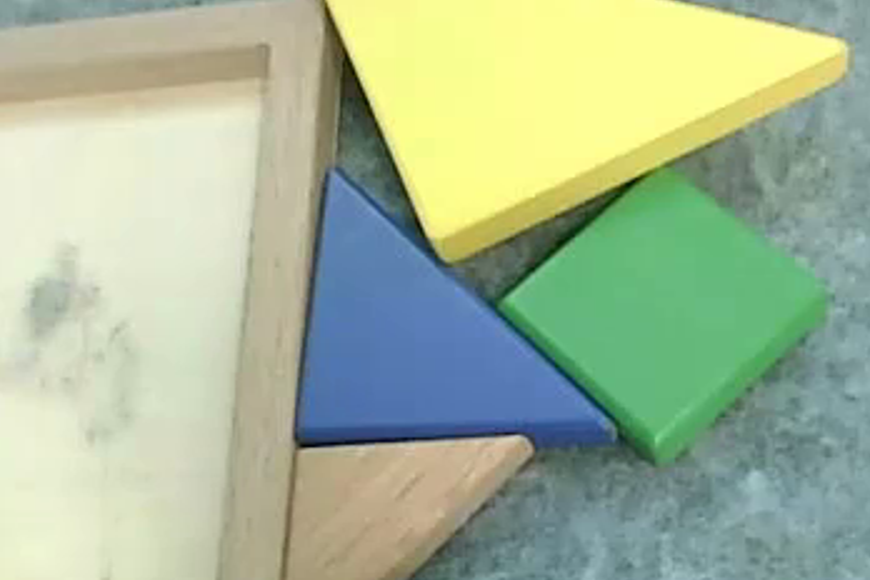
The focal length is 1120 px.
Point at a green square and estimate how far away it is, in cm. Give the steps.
Position in the image: (668, 308)
Endpoints: (589, 222), (750, 387)
Size in the image = sqrt((750 - 589)^2 + (387 - 222)^2) = 231 px
Real size ≈ 3.5 cm
Depth = focal length * real size / size in the image = 1120 * 3.5 / 231 = 17.0 cm
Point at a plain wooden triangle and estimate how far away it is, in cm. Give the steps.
Position in the image: (371, 528)
Endpoints: (297, 454), (414, 574)
Size in the image = sqrt((414 - 297)^2 + (574 - 454)^2) = 168 px
Real size ≈ 2.5 cm
Depth = focal length * real size / size in the image = 1120 * 2.5 / 168 = 16.7 cm
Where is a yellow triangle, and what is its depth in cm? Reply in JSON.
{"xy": [553, 81], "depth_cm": 17.1}
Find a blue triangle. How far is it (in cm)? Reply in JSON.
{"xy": [403, 346], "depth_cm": 16.7}
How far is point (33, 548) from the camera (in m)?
0.17
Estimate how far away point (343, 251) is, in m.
0.17
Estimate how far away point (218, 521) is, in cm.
16.9
